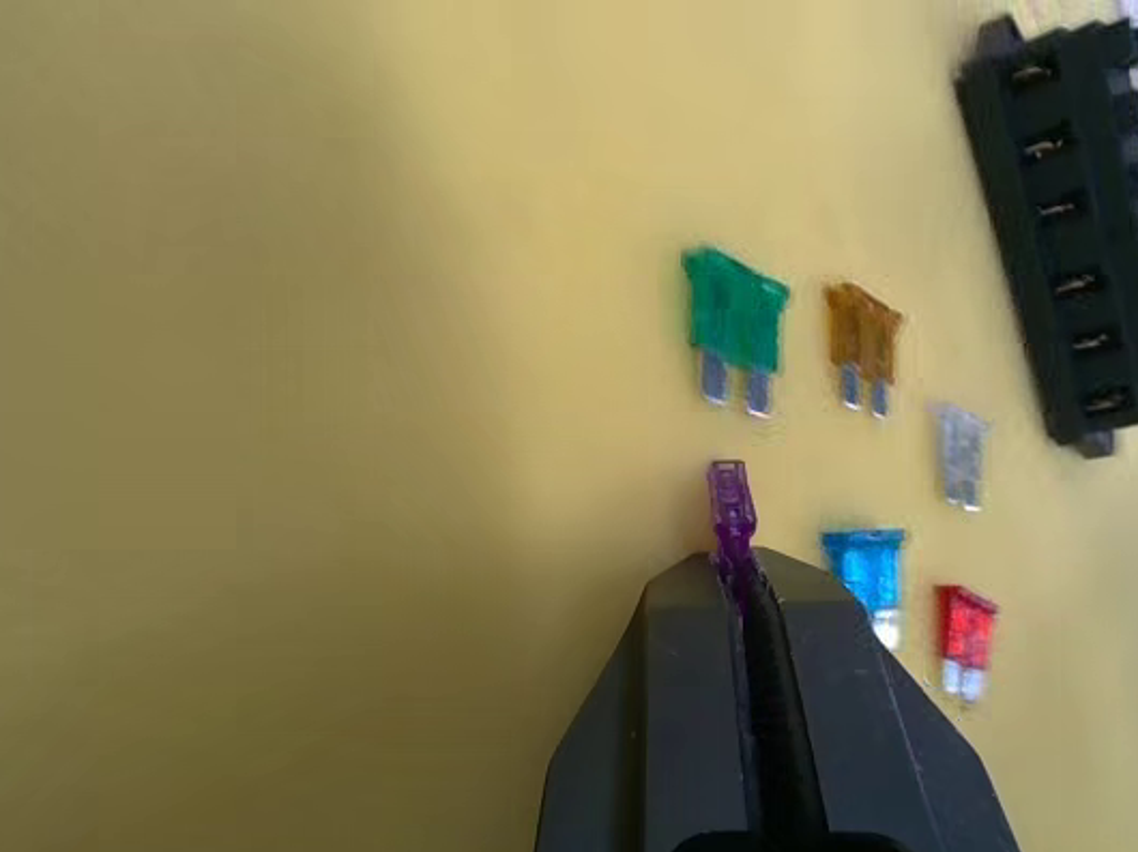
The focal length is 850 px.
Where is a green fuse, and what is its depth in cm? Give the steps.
Location: (737, 301)
Opposite edges: (716, 402), (738, 262)
Apparent size = √((738 − 716)² + (402 − 262)²) = 142 px
Physical size ≈ 2.1 cm
Distance = focal length × physical size / apparent size = 850 × 2.1 / 142 = 12.6 cm
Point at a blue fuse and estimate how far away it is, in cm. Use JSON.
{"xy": [866, 556], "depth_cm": 13.3}
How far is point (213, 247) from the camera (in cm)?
7.1
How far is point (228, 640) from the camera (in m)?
0.068
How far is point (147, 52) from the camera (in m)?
0.069
